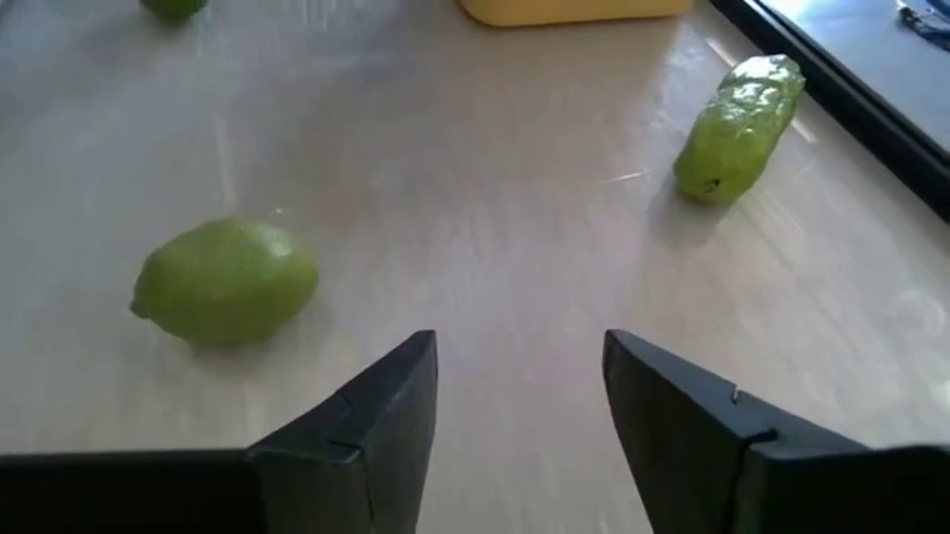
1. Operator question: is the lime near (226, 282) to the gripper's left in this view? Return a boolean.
True
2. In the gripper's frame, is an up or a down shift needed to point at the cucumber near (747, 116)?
For pointing at the cucumber near (747, 116), the required vertical shift in the gripper's own frame is up.
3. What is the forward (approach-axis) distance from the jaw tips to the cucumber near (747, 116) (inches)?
The along-axis distance from the fingertips to the cucumber near (747, 116) works out to 6.0 in.
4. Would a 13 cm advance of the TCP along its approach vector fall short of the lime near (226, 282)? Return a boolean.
False
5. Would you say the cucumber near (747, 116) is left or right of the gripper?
To reach the cucumber near (747, 116), the hand has to go right.
